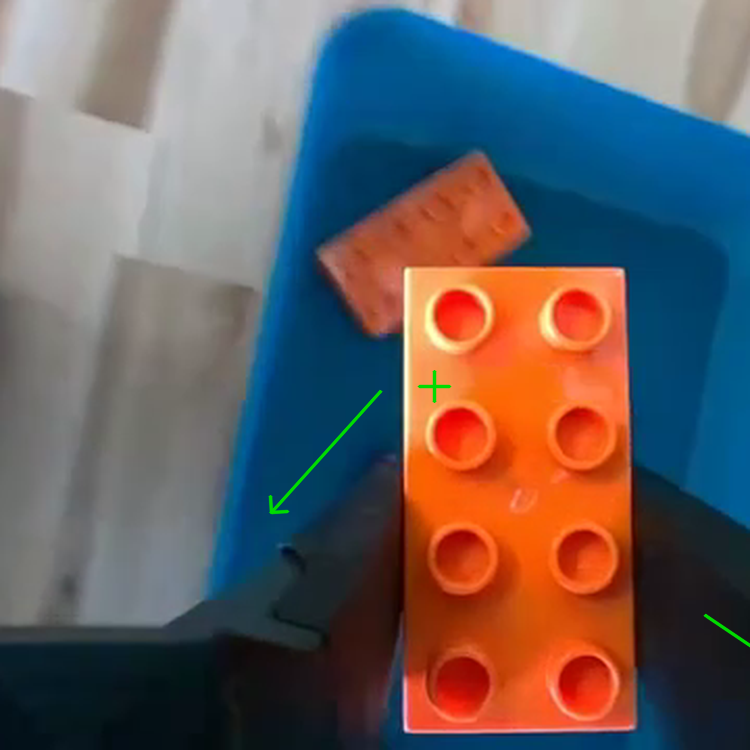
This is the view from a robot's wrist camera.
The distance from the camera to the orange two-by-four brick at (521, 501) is 91 millimeters.
